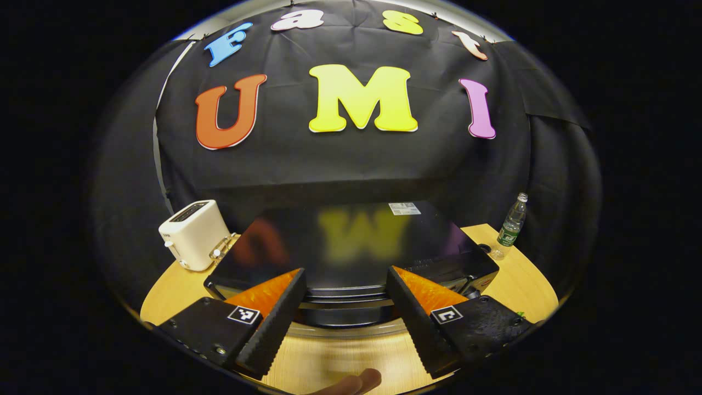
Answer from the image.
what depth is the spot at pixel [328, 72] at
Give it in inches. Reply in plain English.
The spot at pixel [328, 72] appears at a camera distance of 14.6 in.
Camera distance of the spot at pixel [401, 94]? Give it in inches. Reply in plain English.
Seen from the camera, the spot at pixel [401, 94] lies at a depth of 15.7 in.
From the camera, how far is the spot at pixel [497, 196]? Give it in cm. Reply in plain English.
The z-distance from the camera to the spot at pixel [497, 196] is 54.7 cm.
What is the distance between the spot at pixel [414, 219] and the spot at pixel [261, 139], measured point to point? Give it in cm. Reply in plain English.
The spot at pixel [261, 139] lies at a distance from the spot at pixel [414, 219] of about 44.9 cm.
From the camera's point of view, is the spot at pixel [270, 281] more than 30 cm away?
No
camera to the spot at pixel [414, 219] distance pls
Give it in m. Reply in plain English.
Along the camera's viewing axis, the spot at pixel [414, 219] is 0.243 m out.
